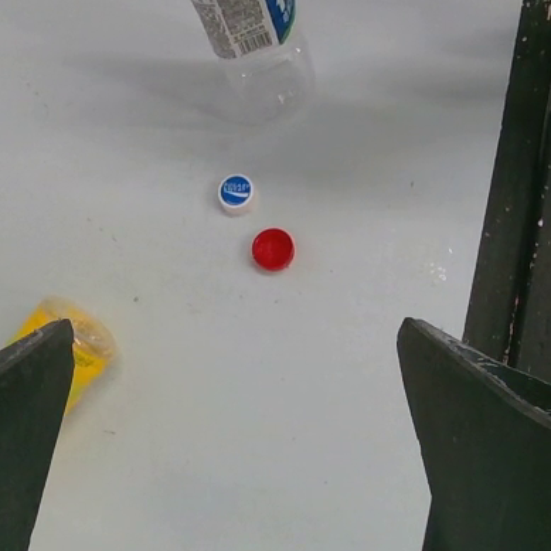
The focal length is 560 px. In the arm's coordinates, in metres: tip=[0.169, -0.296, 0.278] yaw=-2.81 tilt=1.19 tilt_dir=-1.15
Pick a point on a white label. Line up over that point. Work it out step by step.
White label: pixel (245, 6)
Where the gripper would land: (325, 395)
Error right in the picture ≈ -0.025 m
Error up in the picture ≈ 0.226 m
Picture right, in the arm's axes = (cos(yaw), sin(yaw)) = (cos(-2.81), sin(-2.81)) = (-0.946, -0.326)
Picture up, in the arm's axes = (-sin(yaw), cos(yaw)) = (0.326, -0.946)
Move = error right × picture right + error up × picture up = -0.025 × (-0.946, -0.326) + 0.226 × (0.326, -0.946) = (0.097, -0.206) m
Goal = tip + move = (0.169, -0.296) + (0.097, -0.206) = (0.266, -0.502) m
Distance to move = √(0.097² + (-0.206)²) = 0.228 m
Lined up already (within 0.02 m)? 0.228 ≥ 0.02, so no
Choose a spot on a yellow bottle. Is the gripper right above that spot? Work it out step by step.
Yellow bottle: pixel (94, 344)
Where the gripper would land: (325, 395)
Error right in the picture ≈ -0.166 m
Error up in the picture ≈ 0.039 m
Picture right, in the arm's axes = (cos(yaw), sin(yaw)) = (cos(-2.81), sin(-2.81)) = (-0.946, -0.326)
Picture up, in the arm's axes = (-sin(yaw), cos(yaw)) = (0.326, -0.946)
Move = error right × picture right + error up × picture up = -0.166 × (-0.946, -0.326) + 0.039 × (0.326, -0.946) = (0.170, 0.017) m
Goal = tip + move = (0.169, -0.296) + (0.170, 0.017) = (0.339, -0.279) m
Distance to move = √(0.170² + 0.017²) = 0.171 m
Lined up (within 0.02 m)? 0.171 ≥ 0.02, so no
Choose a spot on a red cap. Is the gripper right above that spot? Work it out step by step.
Red cap: pixel (274, 245)
Where the gripper would land: (325, 395)
Error right in the picture ≈ -0.032 m
Error up in the picture ≈ 0.113 m
Picture right, in the arm's axes = (cos(yaw), sin(yaw)) = (cos(-2.81), sin(-2.81)) = (-0.946, -0.326)
Picture up, in the arm's axes = (-sin(yaw), cos(yaw)) = (0.326, -0.946)
Move = error right × picture right + error up × picture up = -0.032 × (-0.946, -0.326) + 0.113 × (0.326, -0.946) = (0.067, -0.096) m
Goal = tip + move = (0.169, -0.296) + (0.067, -0.096) = (0.236, -0.392) m
Distance to move = √(0.067² + (-0.096)²) = 0.117 m
Lined up (within 0.02 m)? 0.117 ≥ 0.02, so no
